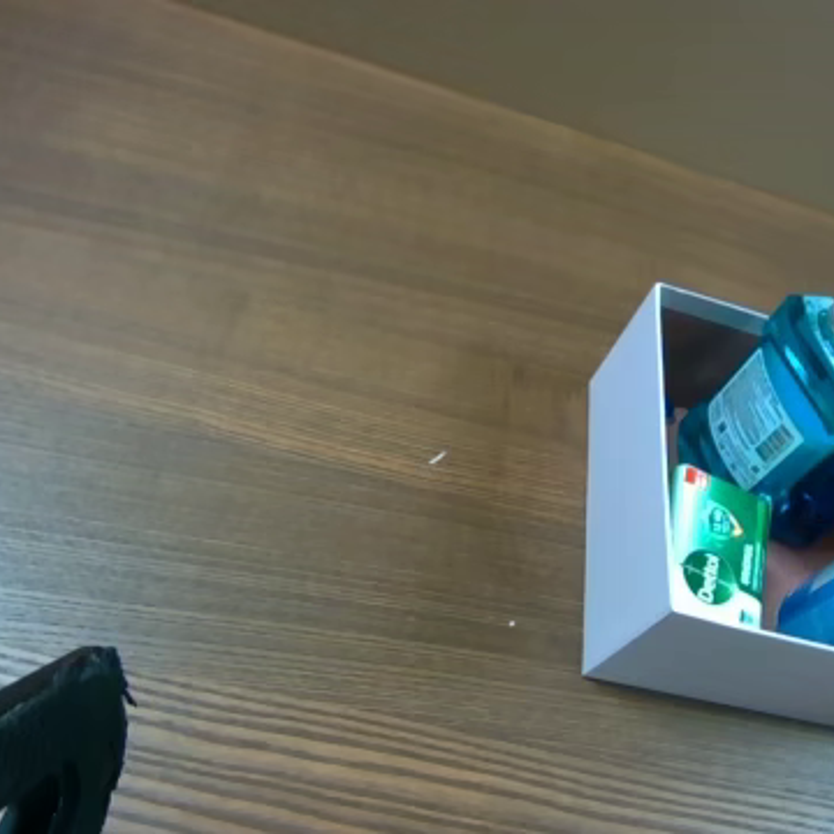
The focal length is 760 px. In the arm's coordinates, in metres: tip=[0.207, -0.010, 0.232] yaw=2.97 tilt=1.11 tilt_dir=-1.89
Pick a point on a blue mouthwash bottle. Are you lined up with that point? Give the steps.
Blue mouthwash bottle: pixel (800, 401)
Going straight down, the gripper lands: below the picture
Offset right in the picture ~ 0.200 m
Offset up in the picture ~ 0.194 m
Picture right, in the arm's axes = (cos(yaw), sin(yaw)) = (cos(2.97), sin(2.97)) = (-0.985, 0.171)
Picture up, in the arm's axes = (-sin(yaw), cos(yaw)) = (-0.171, -0.985)
Move = offset right * picture right + offset up * picture up = 0.200 * (-0.985, 0.171) + 0.194 * (-0.171, -0.985) = (-0.230, -0.157) m
Goal = tip + move = (0.207, -0.010) + (-0.230, -0.157) = (-0.023, -0.167) m
Distance to move = sqrt((-0.230)**2 + (-0.157)**2) = 0.278 m
Lined up (within 0.02 m)? 0.278 >= 0.02, so no
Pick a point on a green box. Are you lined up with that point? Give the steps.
Green box: pixel (717, 513)
Going straight down, the gripper lands: below the picture
Offset right in the picture ~ 0.178 m
Offset up in the picture ~ 0.158 m
Picture right, in the arm's axes = (cos(yaw), sin(yaw)) = (cos(2.97), sin(2.97)) = (-0.985, 0.171)
Picture up, in the arm's axes = (-sin(yaw), cos(yaw)) = (-0.171, -0.985)
Move = offset right * picture right + offset up * picture up = 0.178 * (-0.985, 0.171) + 0.158 * (-0.171, -0.985) = (-0.202, -0.125) m
Goal = tip + move = (0.207, -0.010) + (-0.202, -0.125) = (0.005, -0.135) m
Distance to move = sqrt((-0.202)**2 + (-0.125)**2) = 0.238 m
Lined up (within 0.02 m)? 0.238 >= 0.02, so no
